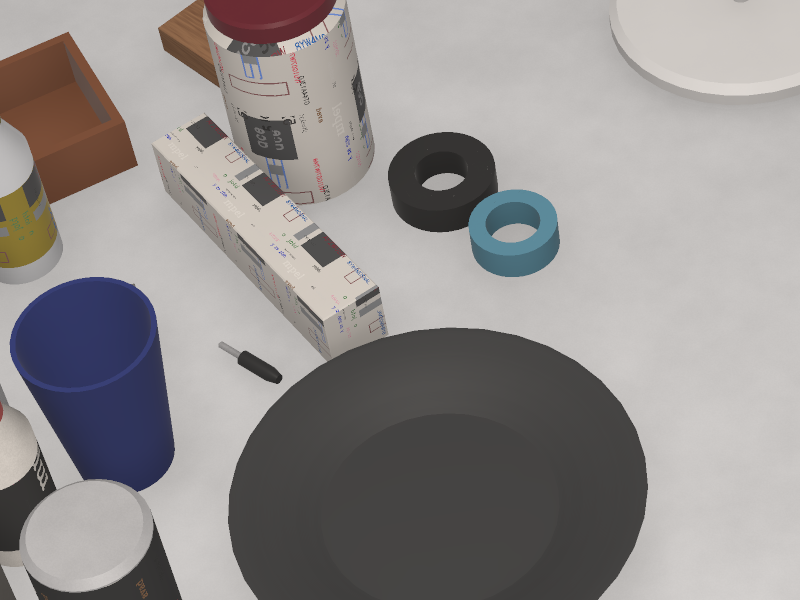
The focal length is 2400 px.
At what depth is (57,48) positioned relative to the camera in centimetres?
152.1

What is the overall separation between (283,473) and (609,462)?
0.580 feet

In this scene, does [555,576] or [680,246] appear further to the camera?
[680,246]

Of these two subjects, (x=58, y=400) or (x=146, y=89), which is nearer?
(x=58, y=400)

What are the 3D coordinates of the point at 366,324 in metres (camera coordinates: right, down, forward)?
(-0.019, 0.014, 1.358)

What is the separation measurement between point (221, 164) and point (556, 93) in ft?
0.714

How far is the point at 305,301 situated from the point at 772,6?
0.366m

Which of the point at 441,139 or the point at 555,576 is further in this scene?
the point at 441,139

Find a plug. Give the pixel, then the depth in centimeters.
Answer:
[253,364], 136.5 centimeters

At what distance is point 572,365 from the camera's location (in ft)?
4.327

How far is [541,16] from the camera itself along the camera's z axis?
153.4cm

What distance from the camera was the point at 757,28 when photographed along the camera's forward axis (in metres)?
1.475

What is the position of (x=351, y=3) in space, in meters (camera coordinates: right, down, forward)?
(-0.032, -0.193, 1.565)

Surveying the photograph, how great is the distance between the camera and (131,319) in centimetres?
129.9

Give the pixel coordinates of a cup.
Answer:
(92, 351)

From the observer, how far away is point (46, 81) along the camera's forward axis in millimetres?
1534

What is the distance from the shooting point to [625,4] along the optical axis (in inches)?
59.23

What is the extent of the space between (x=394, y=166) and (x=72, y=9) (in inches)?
11.40

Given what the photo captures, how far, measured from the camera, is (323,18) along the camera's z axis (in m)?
1.354
